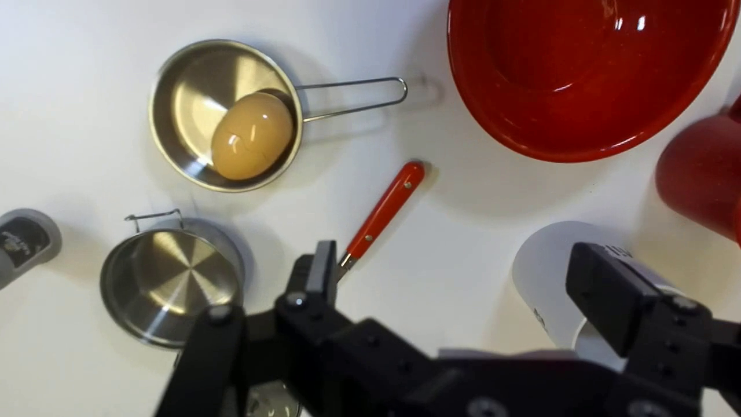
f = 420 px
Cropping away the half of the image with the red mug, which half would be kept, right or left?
left

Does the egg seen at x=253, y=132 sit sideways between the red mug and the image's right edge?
no

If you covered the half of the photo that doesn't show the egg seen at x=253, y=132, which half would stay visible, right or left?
left

